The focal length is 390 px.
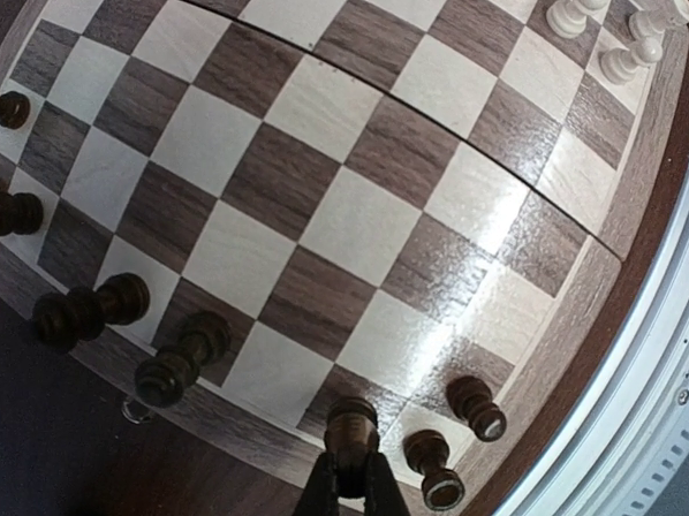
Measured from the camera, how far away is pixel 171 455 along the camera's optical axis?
157 millimetres

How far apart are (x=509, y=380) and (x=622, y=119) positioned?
0.384ft

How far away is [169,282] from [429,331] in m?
0.091

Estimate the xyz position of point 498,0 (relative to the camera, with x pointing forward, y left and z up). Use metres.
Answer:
(0.120, -0.059, 0.100)

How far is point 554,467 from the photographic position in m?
0.163

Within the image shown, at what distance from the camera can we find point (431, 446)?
125mm

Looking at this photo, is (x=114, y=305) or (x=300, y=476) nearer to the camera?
(x=114, y=305)

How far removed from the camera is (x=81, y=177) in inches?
4.76

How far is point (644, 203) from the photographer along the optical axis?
0.129m

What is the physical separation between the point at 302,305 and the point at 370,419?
0.043 meters

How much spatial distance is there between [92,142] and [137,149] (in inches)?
0.83

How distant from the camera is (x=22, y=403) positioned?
15.2 cm

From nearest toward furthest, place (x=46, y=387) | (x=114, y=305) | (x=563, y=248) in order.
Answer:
1. (x=114, y=305)
2. (x=563, y=248)
3. (x=46, y=387)

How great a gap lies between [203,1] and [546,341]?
0.596ft

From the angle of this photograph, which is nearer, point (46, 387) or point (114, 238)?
point (114, 238)

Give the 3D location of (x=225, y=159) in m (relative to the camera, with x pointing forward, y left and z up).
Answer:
(0.122, 0.040, 0.033)

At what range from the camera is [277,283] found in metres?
0.127

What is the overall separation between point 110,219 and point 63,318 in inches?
2.14

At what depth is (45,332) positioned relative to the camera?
0.074m

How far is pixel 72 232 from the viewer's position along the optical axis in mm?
122

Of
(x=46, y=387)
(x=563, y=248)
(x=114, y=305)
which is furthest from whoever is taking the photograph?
(x=46, y=387)

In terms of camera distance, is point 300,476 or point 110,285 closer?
point 110,285

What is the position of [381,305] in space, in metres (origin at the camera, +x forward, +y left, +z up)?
(0.128, -0.012, -0.016)
